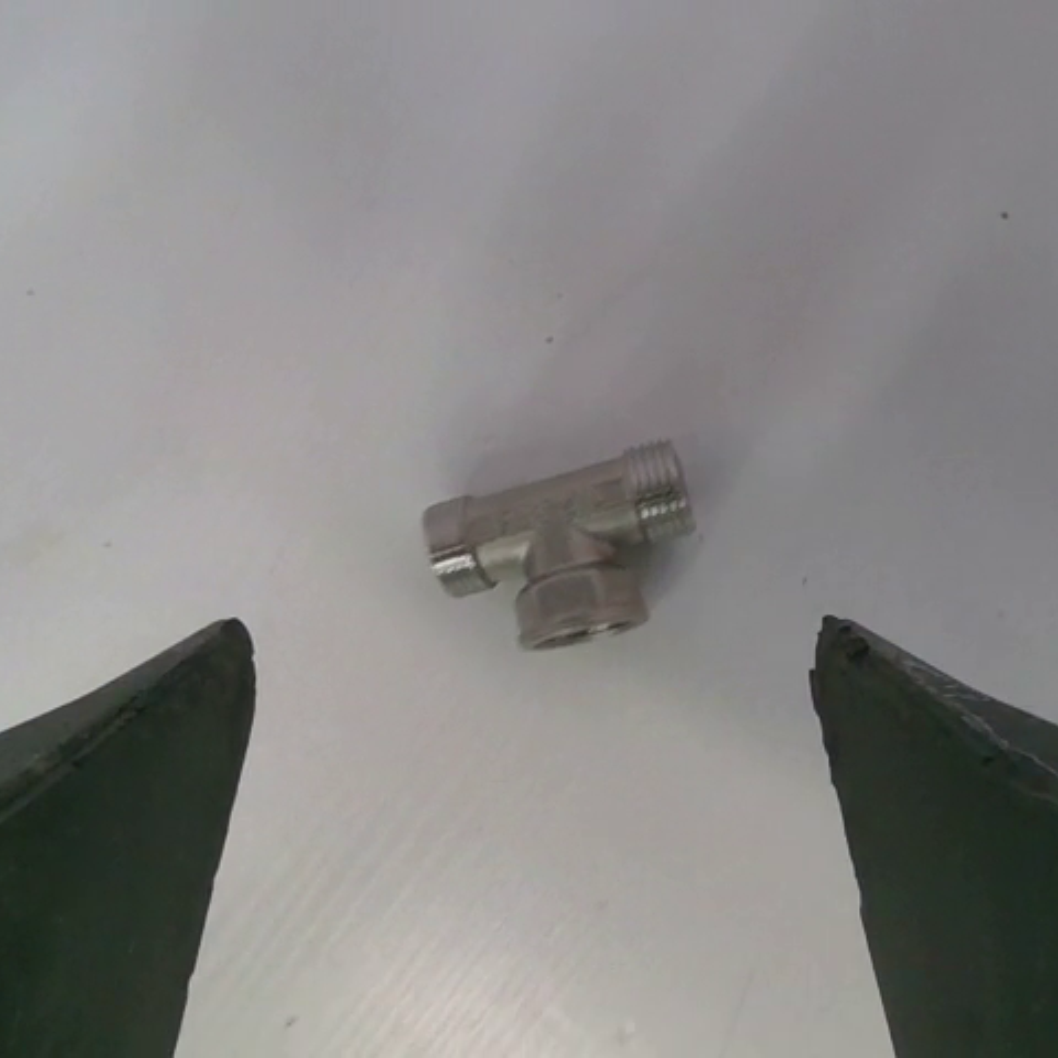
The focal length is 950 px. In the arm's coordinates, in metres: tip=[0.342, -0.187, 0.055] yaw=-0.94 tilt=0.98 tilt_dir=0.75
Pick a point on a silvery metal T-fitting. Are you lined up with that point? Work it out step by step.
Silvery metal T-fitting: pixel (554, 530)
Spot straight below the gripper: (572, 639)
Error right in the image ≈ -0.003 m
Error up in the image ≈ 0.022 m
Image right, in the arm's axes = (cos(yaw), sin(yaw)) = (cos(-0.94), sin(-0.94)) = (0.590, -0.808)
Image up, in the arm's axes = (-sin(yaw), cos(yaw)) = (0.808, 0.590)
Move = error right × image right + error up × image up = -0.003 × (0.590, -0.808) + 0.022 × (0.808, 0.590) = (0.016, 0.015) m
New position = tip + move = (0.342, -0.187) + (0.016, 0.015) = (0.358, -0.172) m
Length of the move = √(0.016² + 0.015²) = 0.022 m
Lined up (within 0.02 m)? 0.022 ≥ 0.02, so no
